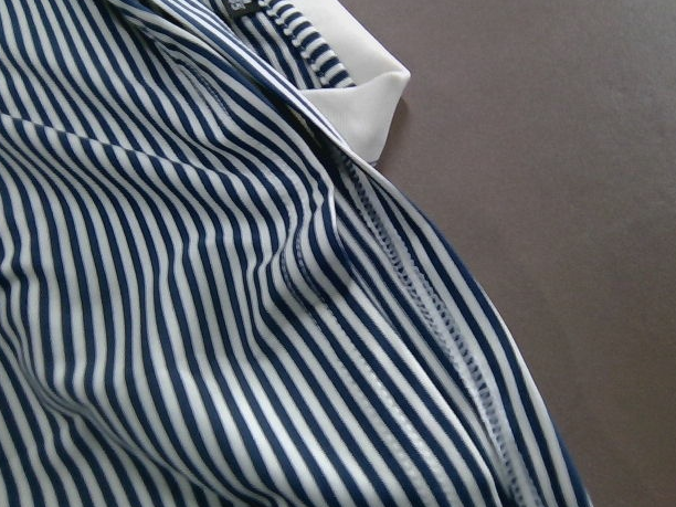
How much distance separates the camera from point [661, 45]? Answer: 8.3 inches.
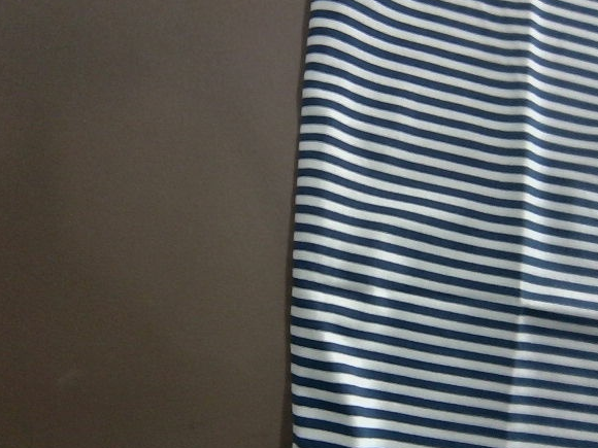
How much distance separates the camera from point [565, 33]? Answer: 7.6 inches.
